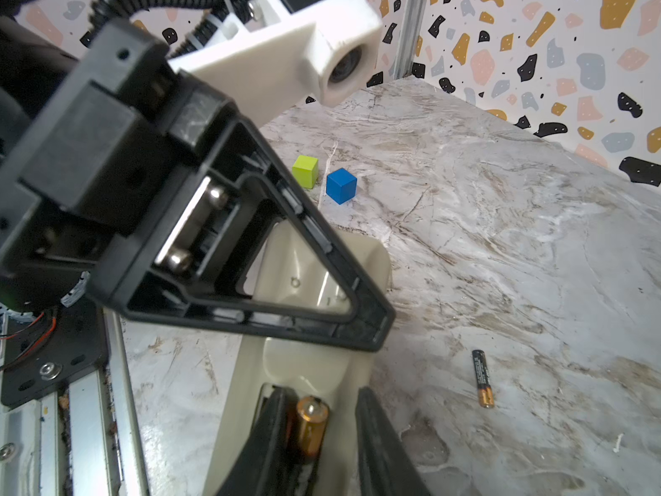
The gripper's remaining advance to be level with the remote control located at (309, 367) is 0.3 in.
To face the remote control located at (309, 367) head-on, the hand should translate 0.1 in to the left and 0.3 in up.
